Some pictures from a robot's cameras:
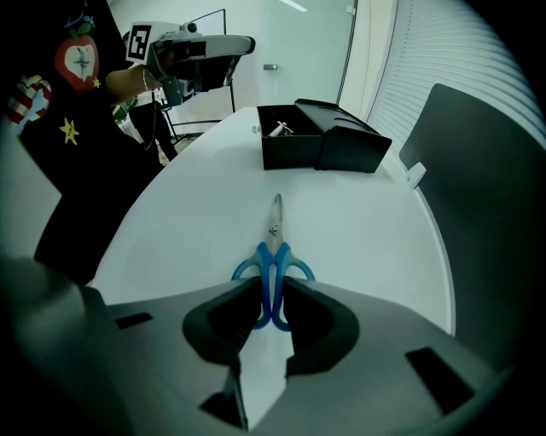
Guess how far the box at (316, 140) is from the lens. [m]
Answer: It's 0.18 meters away.
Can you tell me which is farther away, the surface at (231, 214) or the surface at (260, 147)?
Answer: the surface at (260, 147)
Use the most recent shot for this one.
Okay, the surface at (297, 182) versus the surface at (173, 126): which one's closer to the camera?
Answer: the surface at (297, 182)
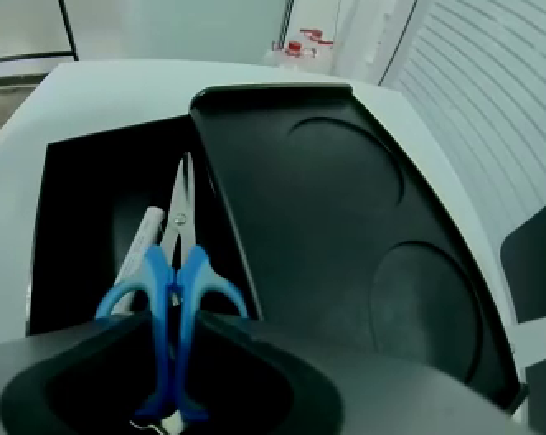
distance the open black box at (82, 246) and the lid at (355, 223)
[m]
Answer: Close to 0.17 meters.
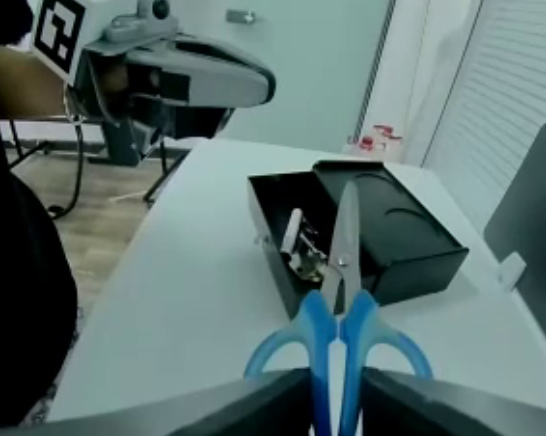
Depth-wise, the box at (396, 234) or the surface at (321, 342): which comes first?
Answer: The surface at (321, 342) is nearer.
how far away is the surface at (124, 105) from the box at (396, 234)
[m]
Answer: About 0.33 meters.
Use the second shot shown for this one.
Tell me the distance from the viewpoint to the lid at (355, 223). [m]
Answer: It's about 0.14 meters away.
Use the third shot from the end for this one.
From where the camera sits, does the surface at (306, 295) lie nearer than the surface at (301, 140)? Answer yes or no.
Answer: Yes.
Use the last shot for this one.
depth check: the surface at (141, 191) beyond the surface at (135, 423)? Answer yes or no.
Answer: Yes.
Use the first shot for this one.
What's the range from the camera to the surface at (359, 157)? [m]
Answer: 0.20 meters.
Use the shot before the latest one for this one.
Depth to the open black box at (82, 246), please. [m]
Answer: Maybe 0.13 meters.
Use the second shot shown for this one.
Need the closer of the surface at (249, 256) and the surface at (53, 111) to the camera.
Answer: Pretty sure it's the surface at (249, 256).
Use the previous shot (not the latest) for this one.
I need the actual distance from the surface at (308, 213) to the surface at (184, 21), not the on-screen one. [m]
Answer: Best guess: 1.48 meters.
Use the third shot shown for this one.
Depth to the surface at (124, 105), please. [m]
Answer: 0.23 meters, roughly.
